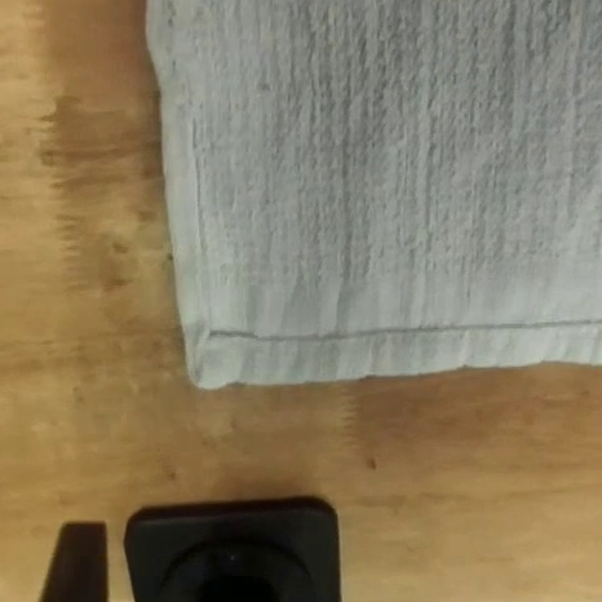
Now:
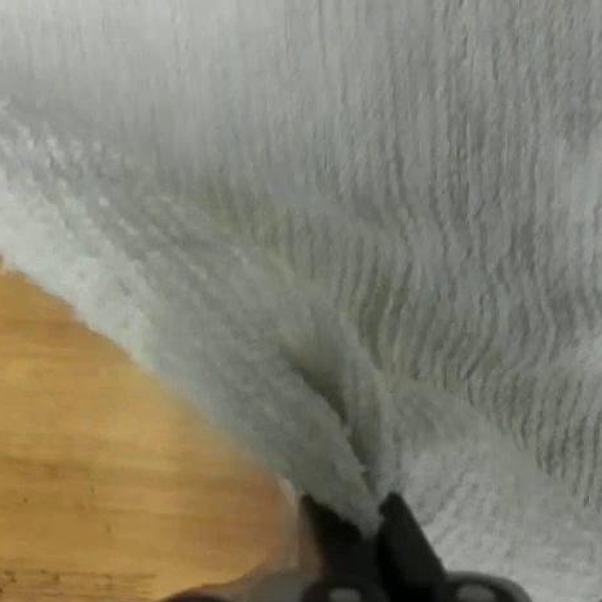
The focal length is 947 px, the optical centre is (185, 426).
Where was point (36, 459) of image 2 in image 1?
out of view
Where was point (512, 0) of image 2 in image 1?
out of view
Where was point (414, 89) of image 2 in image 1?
out of view
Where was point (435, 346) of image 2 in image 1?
out of view
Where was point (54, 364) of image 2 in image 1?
out of view
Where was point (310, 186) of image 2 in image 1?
out of view
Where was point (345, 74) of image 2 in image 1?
out of view
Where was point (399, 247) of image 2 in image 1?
out of view
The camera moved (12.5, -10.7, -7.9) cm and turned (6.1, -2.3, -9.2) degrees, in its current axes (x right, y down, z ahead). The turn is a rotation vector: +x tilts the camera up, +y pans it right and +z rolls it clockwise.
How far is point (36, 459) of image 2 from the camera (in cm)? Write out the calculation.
Match in image 1: out of view, so can't triangulate
Estimated depth ≈ 31.8 cm
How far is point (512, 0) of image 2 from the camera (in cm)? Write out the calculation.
Match in image 1: out of view, so can't triangulate
Estimated depth ≈ 23.0 cm
